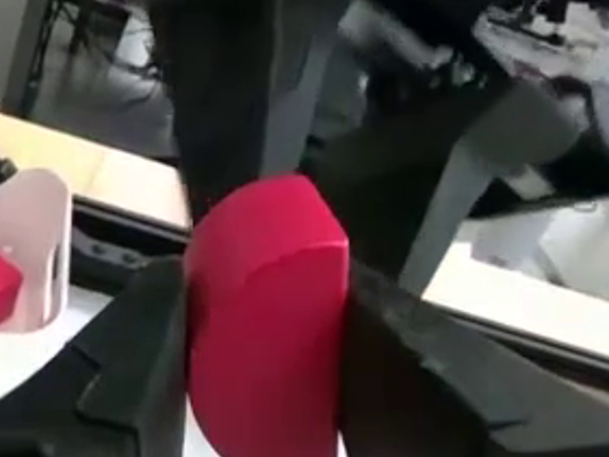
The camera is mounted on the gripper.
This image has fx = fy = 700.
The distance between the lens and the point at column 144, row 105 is 238.4cm.
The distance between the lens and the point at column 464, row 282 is 63.1cm.
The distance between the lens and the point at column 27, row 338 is 27.6cm.
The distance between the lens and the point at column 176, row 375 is 8.6cm.
